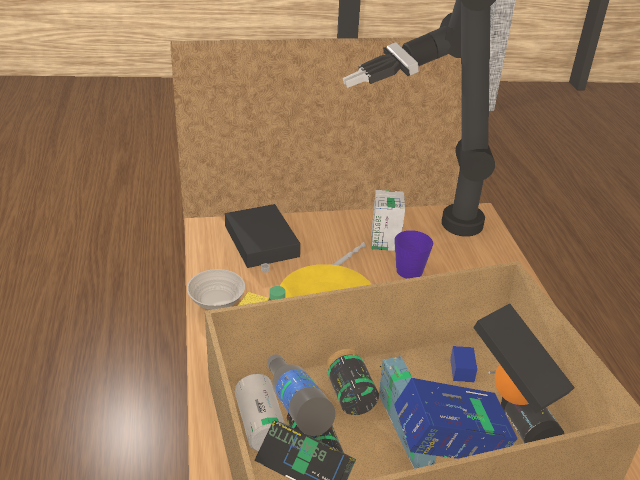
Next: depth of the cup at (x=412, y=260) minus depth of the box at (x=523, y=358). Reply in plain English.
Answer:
The cup at (x=412, y=260) is 0.40 metres farther back.
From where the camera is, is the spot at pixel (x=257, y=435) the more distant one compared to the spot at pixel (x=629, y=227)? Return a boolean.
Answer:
False
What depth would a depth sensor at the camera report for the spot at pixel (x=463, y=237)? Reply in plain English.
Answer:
Looks like 1.76 metres.
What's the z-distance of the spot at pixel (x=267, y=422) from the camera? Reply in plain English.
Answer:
The camera is 1.19 metres from the spot at pixel (x=267, y=422).
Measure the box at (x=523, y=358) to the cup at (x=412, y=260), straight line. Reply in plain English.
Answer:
I'd say 0.44 metres.
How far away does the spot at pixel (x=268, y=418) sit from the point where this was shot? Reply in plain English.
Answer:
That's 1.20 metres.
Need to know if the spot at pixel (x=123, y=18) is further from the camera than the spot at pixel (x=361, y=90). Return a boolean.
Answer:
True
